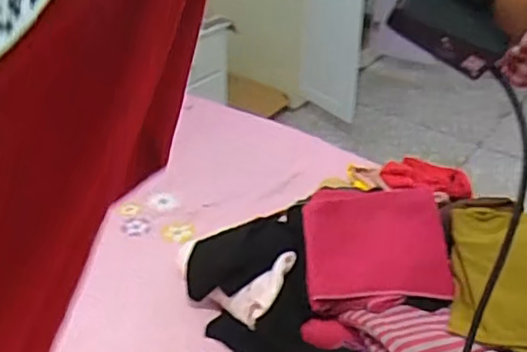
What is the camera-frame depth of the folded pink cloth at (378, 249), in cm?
99.1
